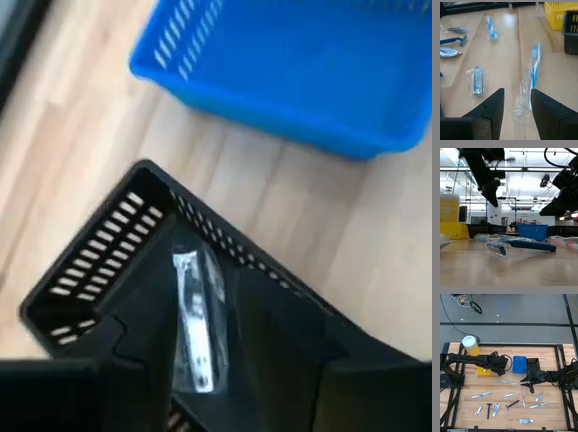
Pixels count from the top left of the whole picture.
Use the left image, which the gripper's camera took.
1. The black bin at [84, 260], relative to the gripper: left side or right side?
left
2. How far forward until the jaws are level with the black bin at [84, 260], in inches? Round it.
4 inches
